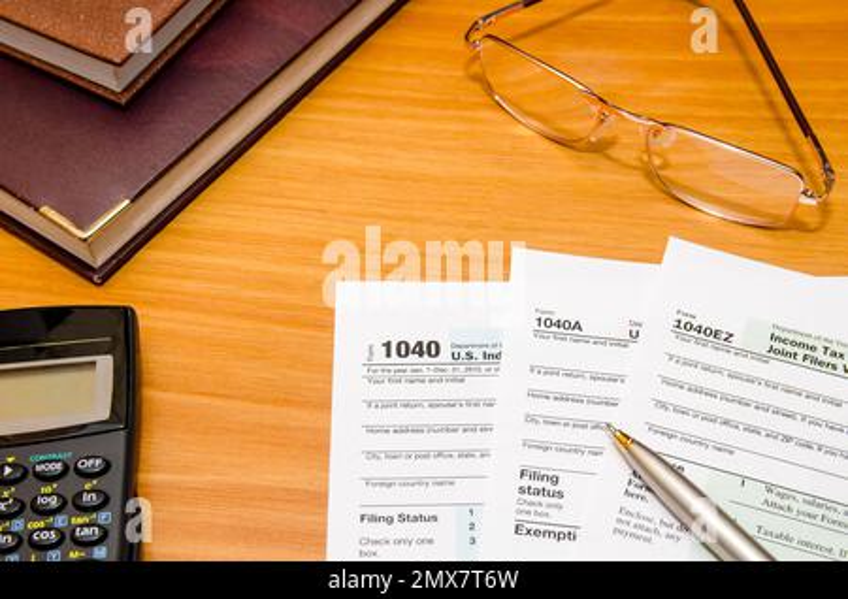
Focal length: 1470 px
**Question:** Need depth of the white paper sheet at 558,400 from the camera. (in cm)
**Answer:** From the lens, the white paper sheet at 558,400 is about 45.1cm away.

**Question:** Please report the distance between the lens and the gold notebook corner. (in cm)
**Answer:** The gold notebook corner has a depth from the camera of 44.4cm.

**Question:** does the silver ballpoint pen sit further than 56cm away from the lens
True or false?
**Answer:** False.

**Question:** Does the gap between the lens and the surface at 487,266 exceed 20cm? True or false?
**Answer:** True.

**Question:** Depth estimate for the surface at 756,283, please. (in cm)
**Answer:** The distance between the lens and the surface at 756,283 is 47.4cm.

